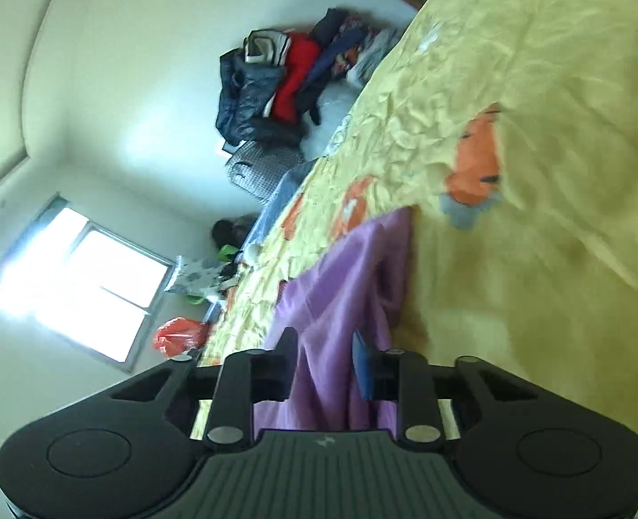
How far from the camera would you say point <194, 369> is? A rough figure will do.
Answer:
87 millimetres
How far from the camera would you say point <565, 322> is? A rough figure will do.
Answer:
100 millimetres
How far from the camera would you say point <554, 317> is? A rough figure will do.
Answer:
106 millimetres
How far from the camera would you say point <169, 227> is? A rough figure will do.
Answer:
3043 millimetres
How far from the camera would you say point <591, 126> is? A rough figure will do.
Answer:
110 millimetres
